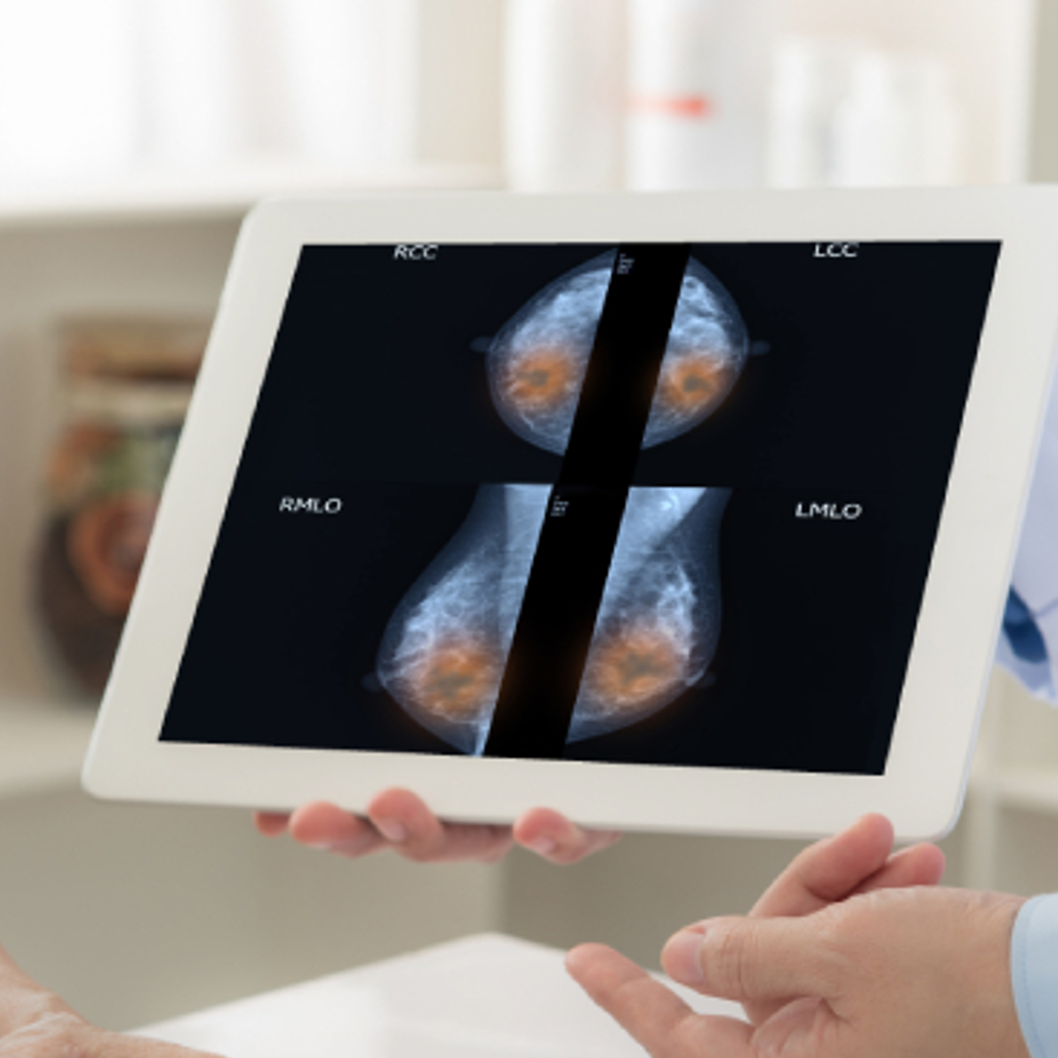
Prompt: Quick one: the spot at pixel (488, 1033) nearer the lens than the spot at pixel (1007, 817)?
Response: Yes

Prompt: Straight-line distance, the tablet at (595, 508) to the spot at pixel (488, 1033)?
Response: Around 181 mm

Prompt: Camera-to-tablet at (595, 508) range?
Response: Around 956 mm

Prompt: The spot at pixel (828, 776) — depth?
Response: Around 905 mm

